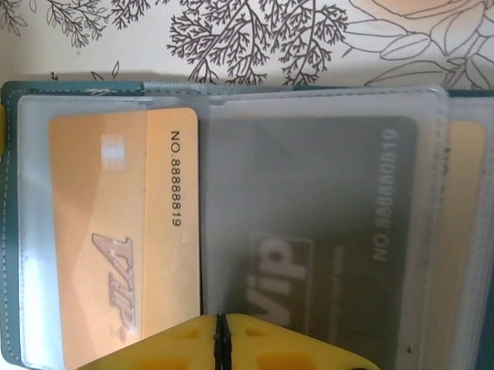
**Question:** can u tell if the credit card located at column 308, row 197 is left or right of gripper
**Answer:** Right

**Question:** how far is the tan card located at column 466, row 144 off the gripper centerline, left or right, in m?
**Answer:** 0.053 meters right

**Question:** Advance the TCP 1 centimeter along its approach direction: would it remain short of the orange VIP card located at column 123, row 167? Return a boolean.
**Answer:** True

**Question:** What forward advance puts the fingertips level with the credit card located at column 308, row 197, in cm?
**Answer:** 1.0 centimeters

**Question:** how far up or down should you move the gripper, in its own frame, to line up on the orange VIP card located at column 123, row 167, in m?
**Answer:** 0.035 meters up

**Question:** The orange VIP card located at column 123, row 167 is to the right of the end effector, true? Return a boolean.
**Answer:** False

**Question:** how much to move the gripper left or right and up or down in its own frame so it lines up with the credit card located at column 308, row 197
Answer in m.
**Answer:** 0.021 meters right, then 0.034 meters up

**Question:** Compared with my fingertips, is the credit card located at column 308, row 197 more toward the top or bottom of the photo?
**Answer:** Top

